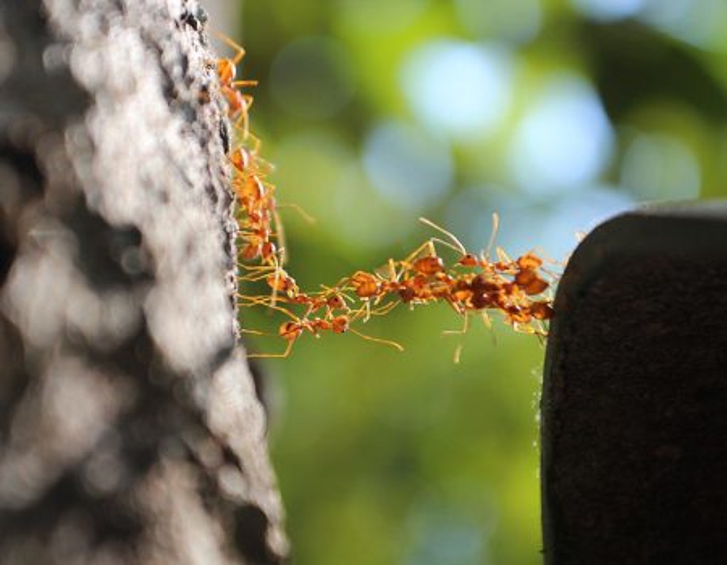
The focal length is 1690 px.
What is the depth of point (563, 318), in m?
0.13
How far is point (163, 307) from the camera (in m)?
0.11
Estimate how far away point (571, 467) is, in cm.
12.9
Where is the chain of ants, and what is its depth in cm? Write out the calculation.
Pixel: (365, 286)
Endpoints: (236, 202), (543, 334)
Size in the image = √((543 − 236)² + (334 − 202)²) = 334 px
True size ≈ 2.9 cm
Depth = focal length × true size ÷ size in the image = 1690 × 2.9 ÷ 334 = 14.7 cm
